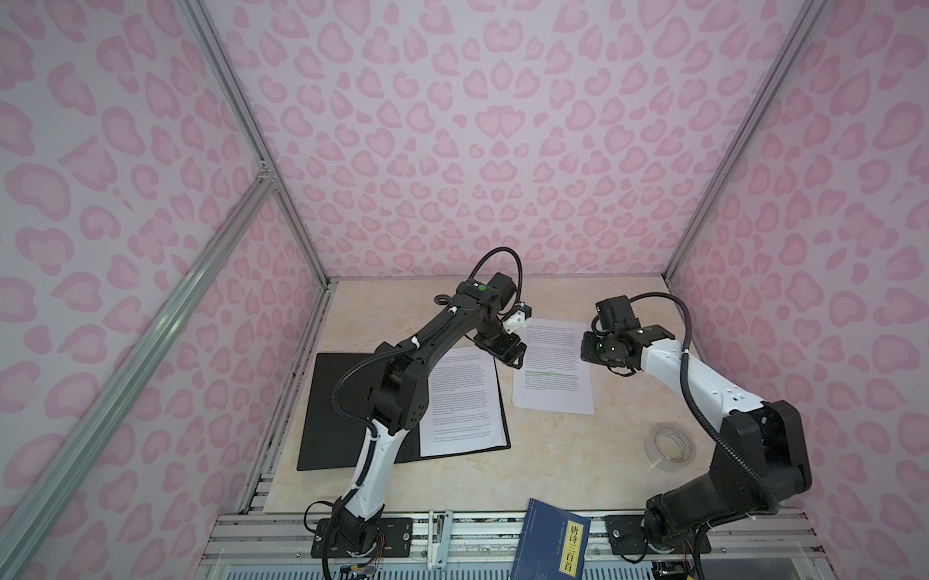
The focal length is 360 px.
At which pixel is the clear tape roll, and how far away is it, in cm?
(662, 452), 82.5 cm
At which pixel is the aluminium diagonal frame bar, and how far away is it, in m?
(110, 402), 0.519 m
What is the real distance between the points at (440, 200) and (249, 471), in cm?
85.3
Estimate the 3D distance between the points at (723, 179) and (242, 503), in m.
1.45
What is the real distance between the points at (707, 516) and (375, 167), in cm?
101.9
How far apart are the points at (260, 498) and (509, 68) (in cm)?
111.5
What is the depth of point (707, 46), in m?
0.77
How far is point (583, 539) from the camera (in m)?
0.73
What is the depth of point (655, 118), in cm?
88.2
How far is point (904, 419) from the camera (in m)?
0.60
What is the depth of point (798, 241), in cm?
78.9
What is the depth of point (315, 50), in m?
0.77
